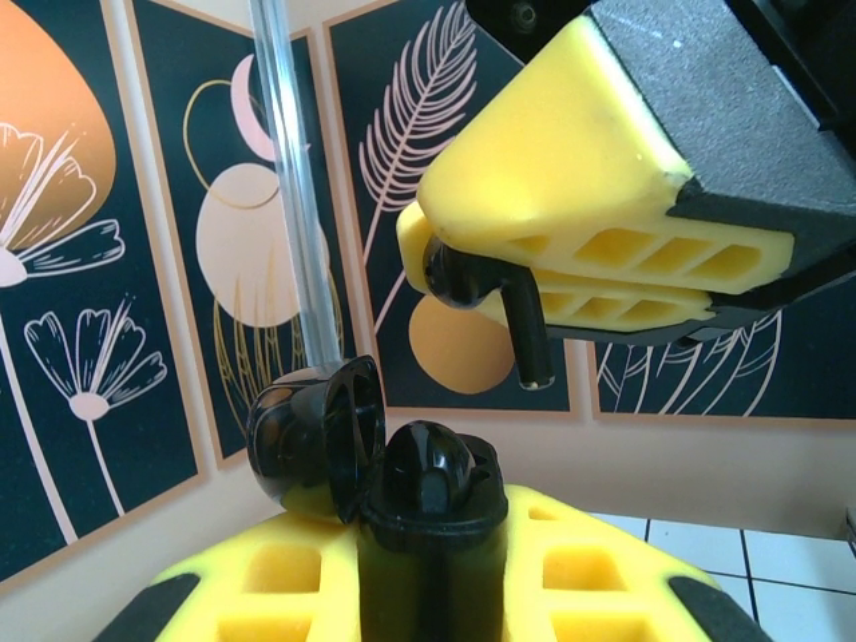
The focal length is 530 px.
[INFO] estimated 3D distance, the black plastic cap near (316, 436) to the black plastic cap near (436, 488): 0.8 inches
